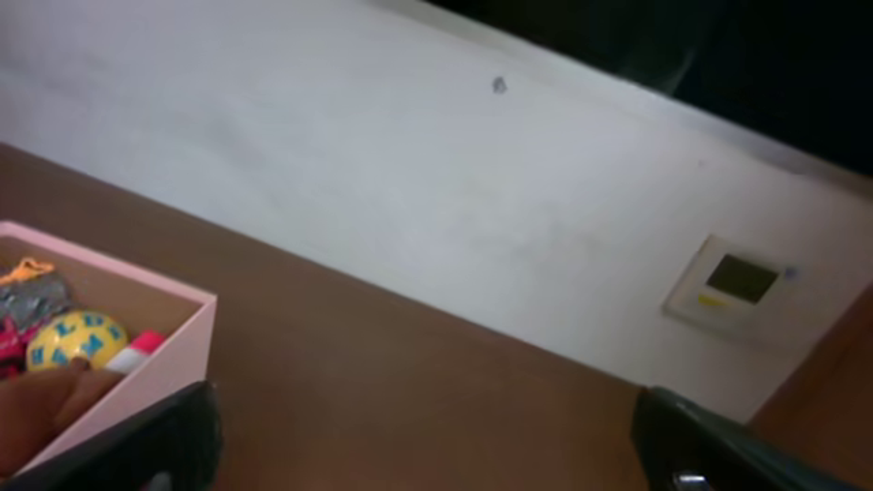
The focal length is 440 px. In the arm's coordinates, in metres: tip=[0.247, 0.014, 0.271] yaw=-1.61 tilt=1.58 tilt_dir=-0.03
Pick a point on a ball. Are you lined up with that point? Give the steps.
Ball: at (83, 334)
Where the gripper would land, going straight down: below the picture
Gap right in the picture ≈ -0.214 m
Gap up in the picture ≈ 0.208 m
Picture right, in the arm's axes = (cos(yaw), sin(yaw)) = (cos(-1.61), sin(-1.61)) = (-0.039, -0.999)
Picture up, in the arm's axes = (-sin(yaw), cos(yaw)) = (0.999, -0.039)
Move = gap right * picture right + gap up * picture up = -0.214 * (-0.039, -0.999) + 0.208 * (0.999, -0.039) = (0.216, 0.206) m
Target = tip + move = (0.247, 0.014) + (0.216, 0.206) = (0.463, 0.220) m
Length of the move = sqrt(0.216^2 + 0.206^2) = 0.298 m
Lined up (within 0.02 m)? 0.298 >= 0.02, so no
